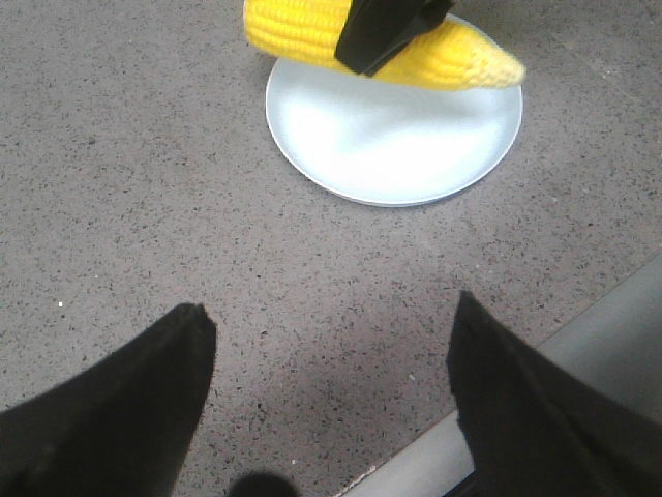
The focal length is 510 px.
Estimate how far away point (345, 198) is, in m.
0.339
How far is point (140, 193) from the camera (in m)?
0.360
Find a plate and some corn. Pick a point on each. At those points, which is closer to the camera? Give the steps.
Plate: pixel (380, 144), depth: about 36.6 cm
Corn: pixel (451, 57), depth: about 30.4 cm
Depths: 30.4 < 36.6
Answer: corn
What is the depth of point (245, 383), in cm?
29.6
